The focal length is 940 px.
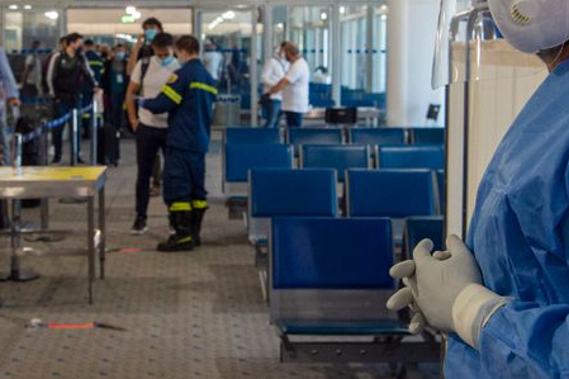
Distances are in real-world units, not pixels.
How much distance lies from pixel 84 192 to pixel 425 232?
219 centimetres

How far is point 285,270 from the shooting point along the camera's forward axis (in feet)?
15.3

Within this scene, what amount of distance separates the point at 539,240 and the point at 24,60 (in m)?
15.5

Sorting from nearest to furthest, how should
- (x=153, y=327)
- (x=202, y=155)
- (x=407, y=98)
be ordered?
(x=153, y=327)
(x=202, y=155)
(x=407, y=98)

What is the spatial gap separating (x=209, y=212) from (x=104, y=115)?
12.2ft

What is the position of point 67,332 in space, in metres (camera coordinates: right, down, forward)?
(-1.30, 0.86, 5.64)

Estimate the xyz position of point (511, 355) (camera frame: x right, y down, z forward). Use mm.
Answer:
(283, 207, 1232)

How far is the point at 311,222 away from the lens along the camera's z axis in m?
4.74

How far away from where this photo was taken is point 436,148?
7192mm

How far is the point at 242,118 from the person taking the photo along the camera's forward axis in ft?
55.7

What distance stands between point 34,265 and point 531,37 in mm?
6476

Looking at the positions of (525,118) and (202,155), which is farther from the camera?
(202,155)

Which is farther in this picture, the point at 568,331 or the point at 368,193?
the point at 368,193

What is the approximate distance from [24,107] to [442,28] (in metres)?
13.2

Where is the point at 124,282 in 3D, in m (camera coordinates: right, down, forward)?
(-1.17, 0.68, 6.90)

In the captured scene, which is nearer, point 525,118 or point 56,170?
point 525,118

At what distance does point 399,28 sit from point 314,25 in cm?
401

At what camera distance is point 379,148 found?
7.29 m

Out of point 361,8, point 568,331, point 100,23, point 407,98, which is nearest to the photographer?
point 568,331

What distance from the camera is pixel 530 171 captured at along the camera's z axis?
1.28 meters

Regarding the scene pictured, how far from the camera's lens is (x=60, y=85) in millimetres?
11850

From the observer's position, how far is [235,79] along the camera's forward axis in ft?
55.1

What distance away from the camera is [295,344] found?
436cm
